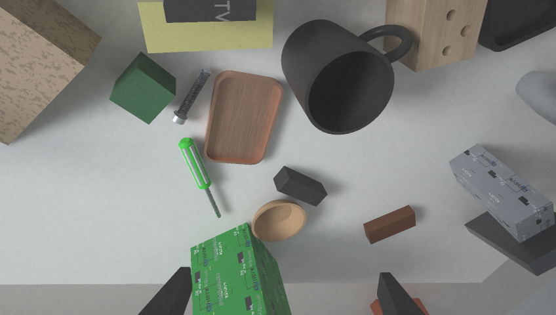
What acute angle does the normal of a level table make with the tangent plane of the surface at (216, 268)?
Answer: 0°
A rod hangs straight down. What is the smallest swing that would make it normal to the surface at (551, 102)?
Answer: 87°
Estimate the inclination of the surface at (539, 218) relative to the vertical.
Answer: 90°
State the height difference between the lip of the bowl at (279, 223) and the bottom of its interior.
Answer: 0.8 in
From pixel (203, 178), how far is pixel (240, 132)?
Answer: 2.9 in
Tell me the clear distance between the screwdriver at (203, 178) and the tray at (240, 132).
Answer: 0.2 in
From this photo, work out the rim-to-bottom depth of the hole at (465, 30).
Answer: 0.3 in
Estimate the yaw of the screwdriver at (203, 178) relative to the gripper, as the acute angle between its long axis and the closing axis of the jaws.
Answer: 80°
